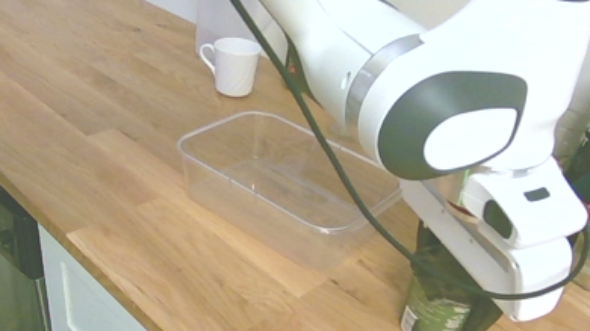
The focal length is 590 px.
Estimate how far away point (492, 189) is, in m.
0.46
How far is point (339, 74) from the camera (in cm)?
43.4
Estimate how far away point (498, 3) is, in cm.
38.6
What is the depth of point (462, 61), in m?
0.38
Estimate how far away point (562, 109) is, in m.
0.42
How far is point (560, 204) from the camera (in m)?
0.45
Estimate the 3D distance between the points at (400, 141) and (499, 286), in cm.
19.0
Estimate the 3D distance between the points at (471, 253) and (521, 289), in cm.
6.9
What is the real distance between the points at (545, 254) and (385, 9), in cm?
22.4
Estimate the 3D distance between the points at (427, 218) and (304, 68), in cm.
21.1
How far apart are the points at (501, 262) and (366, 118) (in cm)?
18.8
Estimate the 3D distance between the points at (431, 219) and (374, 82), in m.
0.22
